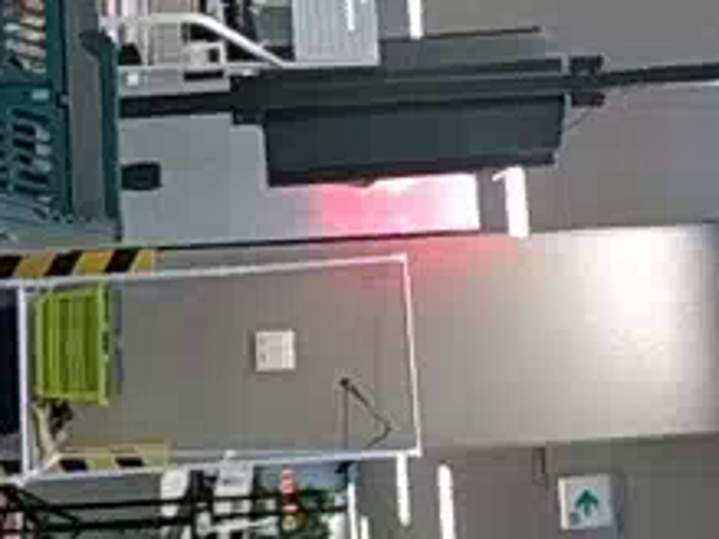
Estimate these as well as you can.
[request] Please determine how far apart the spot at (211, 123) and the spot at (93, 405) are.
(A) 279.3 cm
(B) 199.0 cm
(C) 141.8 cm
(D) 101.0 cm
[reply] D
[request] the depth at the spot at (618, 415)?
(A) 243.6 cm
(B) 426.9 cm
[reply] A
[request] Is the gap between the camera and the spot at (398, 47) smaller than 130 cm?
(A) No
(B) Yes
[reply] A
